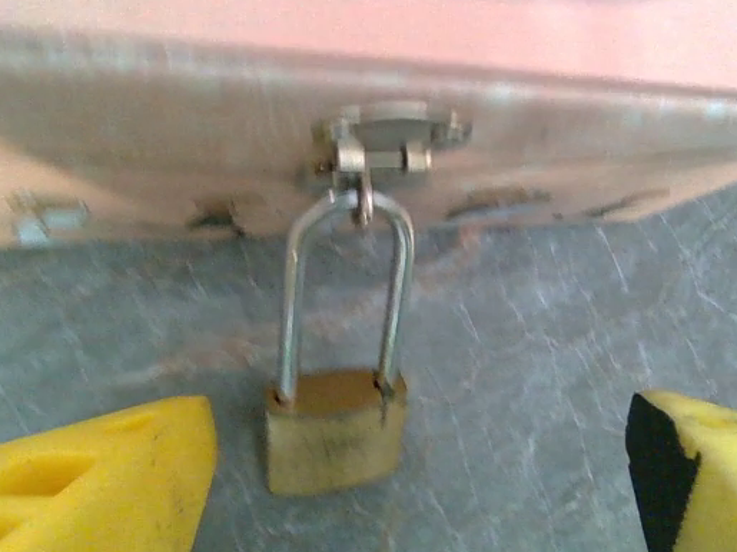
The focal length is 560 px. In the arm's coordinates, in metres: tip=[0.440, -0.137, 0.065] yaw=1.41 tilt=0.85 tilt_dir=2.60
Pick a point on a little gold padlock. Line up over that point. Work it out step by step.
Little gold padlock: at (335, 429)
Going straight down, the gripper lands at: (370, 419)
Gap right in the image ≈ -0.007 m
Gap up in the image ≈ -0.002 m
Image right, in the arm's axes = (cos(yaw), sin(yaw)) = (cos(1.41), sin(1.41)) = (0.160, 0.987)
Image up, in the arm's axes = (-sin(yaw), cos(yaw)) = (-0.987, 0.160)
Move = gap right * image right + gap up * image up = -0.007 * (0.160, 0.987) + (-0.002) * (-0.987, 0.160) = (0.001, -0.007) m
Goal = tip + move = (0.440, -0.137) + (0.001, -0.007) = (0.441, -0.144) m
Length of the move = sqrt(0.001^2 + (-0.007)^2) = 0.007 m
Lined up before the move (within 0.02 m)? 0.007 < 0.02, so yes
